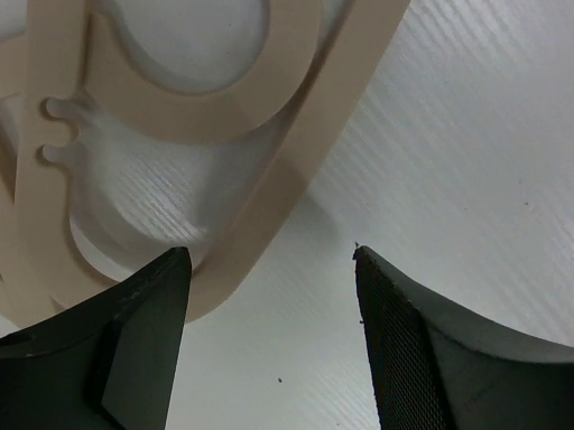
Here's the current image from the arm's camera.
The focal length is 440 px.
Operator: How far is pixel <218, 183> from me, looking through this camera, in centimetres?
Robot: 15.2 cm.
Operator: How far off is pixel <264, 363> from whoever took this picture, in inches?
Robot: 7.4 in.
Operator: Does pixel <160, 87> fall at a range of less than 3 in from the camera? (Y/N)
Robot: N.
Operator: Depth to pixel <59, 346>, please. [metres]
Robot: 0.068 m.
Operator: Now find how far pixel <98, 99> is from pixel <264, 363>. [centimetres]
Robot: 12.3 cm.
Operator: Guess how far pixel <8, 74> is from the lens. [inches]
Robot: 5.1 in.
